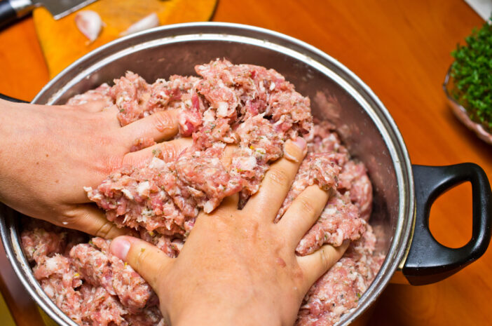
Question: What's the 3D distance the garlic clove at x=143, y=24 to point x=299, y=103? (in m) Just the number.
Answer: 0.155

Question: depth of the garlic clove at x=143, y=24
(in m) Just the number.
Answer: 0.486

Question: What depth does the camera see point x=427, y=22 at? (in m) Just the number.
Answer: 0.522

